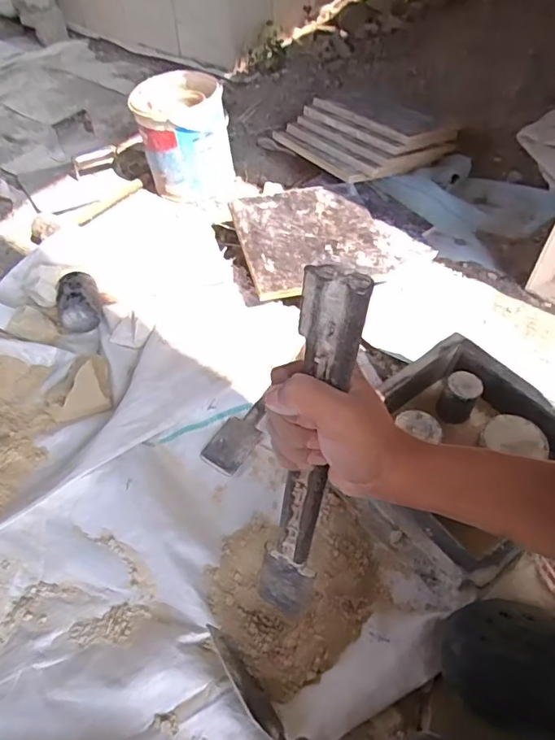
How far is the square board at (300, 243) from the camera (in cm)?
91.9
